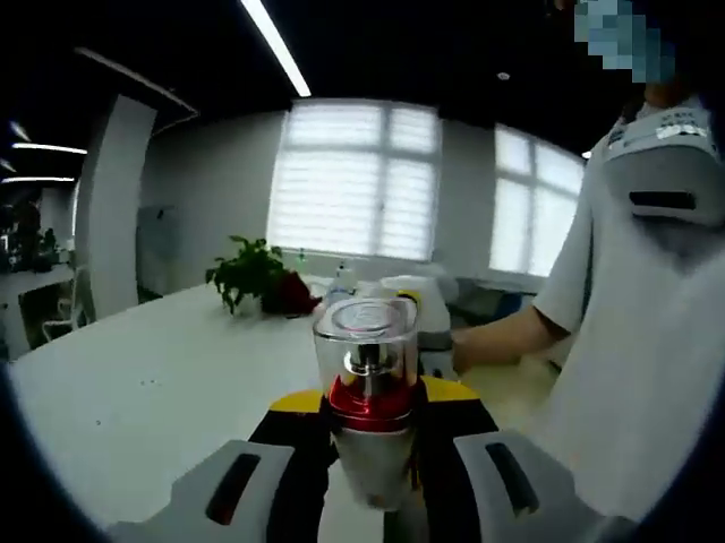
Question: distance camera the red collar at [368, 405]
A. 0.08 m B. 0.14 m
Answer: A

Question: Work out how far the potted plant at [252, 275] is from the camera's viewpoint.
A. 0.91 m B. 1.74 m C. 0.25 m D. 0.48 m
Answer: A

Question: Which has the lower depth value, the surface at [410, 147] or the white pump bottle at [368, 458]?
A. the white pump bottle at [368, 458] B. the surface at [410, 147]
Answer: A

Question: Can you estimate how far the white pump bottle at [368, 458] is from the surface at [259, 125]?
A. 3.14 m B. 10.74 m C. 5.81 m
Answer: A

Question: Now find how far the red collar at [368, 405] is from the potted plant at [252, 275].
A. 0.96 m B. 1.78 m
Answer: A

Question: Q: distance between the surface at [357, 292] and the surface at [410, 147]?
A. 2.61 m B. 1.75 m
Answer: B

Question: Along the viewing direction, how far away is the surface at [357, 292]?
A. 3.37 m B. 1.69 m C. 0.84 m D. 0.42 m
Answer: B

